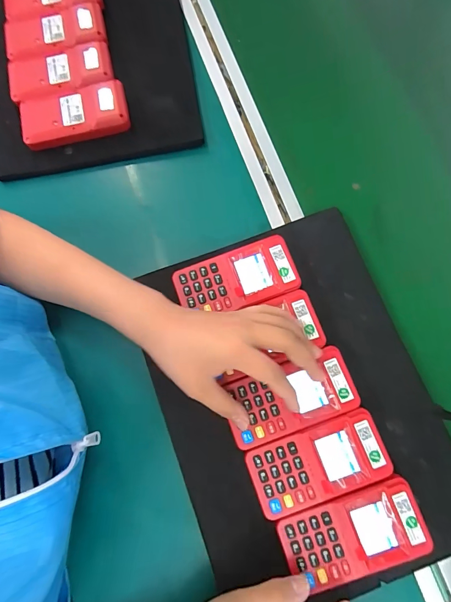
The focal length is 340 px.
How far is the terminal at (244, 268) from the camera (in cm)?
35.7
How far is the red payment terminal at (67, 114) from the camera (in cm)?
41.9
